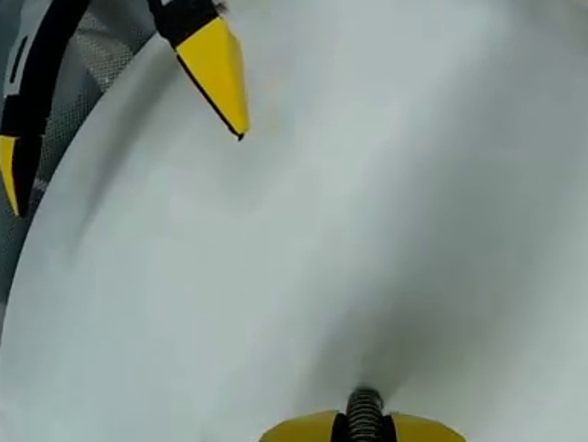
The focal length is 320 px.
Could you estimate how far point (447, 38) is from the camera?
176 millimetres

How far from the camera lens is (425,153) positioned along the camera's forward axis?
0.510ft

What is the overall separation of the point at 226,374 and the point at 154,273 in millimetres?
70

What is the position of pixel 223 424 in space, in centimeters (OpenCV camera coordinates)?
(-4.2, 10.2, 14.1)

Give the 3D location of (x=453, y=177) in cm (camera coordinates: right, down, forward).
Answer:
(7.9, -2.4, 14.9)

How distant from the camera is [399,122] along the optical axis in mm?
164

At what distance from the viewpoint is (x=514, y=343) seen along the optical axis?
11.9cm

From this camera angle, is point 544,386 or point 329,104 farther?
point 329,104

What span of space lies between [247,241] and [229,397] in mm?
80

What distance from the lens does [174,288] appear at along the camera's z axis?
0.167 metres

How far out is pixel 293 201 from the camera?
164mm

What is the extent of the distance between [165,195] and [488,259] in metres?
0.181

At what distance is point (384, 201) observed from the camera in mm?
153

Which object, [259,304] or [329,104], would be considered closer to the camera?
[259,304]

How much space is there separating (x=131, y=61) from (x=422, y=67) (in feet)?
0.788

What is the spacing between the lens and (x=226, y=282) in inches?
6.32
